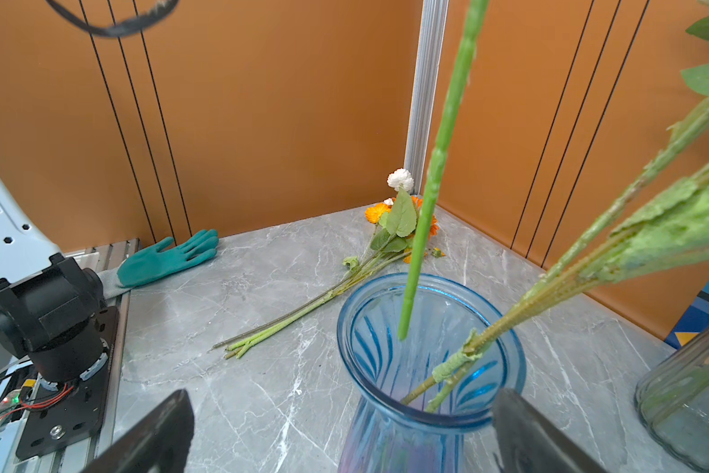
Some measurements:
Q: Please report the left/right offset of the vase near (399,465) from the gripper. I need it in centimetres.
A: 3.3 cm to the right or so.
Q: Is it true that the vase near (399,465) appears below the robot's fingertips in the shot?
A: Yes.
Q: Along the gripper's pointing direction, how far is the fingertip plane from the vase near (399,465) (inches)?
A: Looks like 1.6 in.
